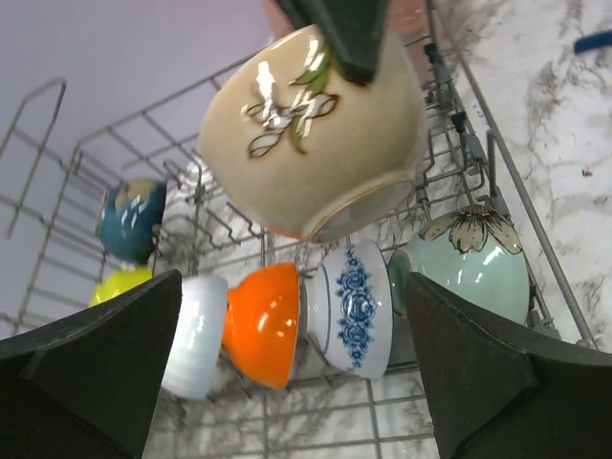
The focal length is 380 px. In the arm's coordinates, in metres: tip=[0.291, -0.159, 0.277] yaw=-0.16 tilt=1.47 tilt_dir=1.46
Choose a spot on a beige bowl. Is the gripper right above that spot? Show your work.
Beige bowl: at (316, 152)
Going straight down, the gripper lands at: (428, 393)
Error right in the picture ≈ 0.021 m (as if seen from straight overhead; perspective puts the point's pixel left of the landing spot)
Error up in the picture ≈ 0.042 m
Picture right, in the arm's axes = (cos(yaw), sin(yaw)) = (cos(-0.16), sin(-0.16)) = (0.987, -0.159)
Picture up, in the arm's axes = (-sin(yaw), cos(yaw)) = (0.159, 0.987)
Move = error right × picture right + error up × picture up = 0.021 × (0.987, -0.159) + 0.042 × (0.159, 0.987) = (0.027, 0.038) m
New position = tip + move = (0.291, -0.159) + (0.027, 0.038) = (0.318, -0.121) m
Length of the move = √(0.027² + 0.038²) = 0.047 m
Lined up (within 0.02 m)? 0.047 ≥ 0.02, so no
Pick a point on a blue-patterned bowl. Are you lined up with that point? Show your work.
Blue-patterned bowl: at (135, 205)
Going straight down, the gripper lands at: (428, 393)
Error right in the picture ≈ -0.288 m
Error up in the picture ≈ 0.217 m
Picture right, in the arm's axes = (cos(yaw), sin(yaw)) = (cos(-0.16), sin(-0.16)) = (0.987, -0.159)
Picture up, in the arm's axes = (-sin(yaw), cos(yaw)) = (0.159, 0.987)
Move = error right × picture right + error up × picture up = -0.288 × (0.987, -0.159) + 0.217 × (0.159, 0.987) = (-0.250, 0.260) m
New position = tip + move = (0.291, -0.159) + (-0.250, 0.260) = (0.041, 0.101) m
Length of the move = √((-0.250)² + 0.260²) = 0.361 m
Lined up (within 0.02 m)? 0.361 ≥ 0.02, so no
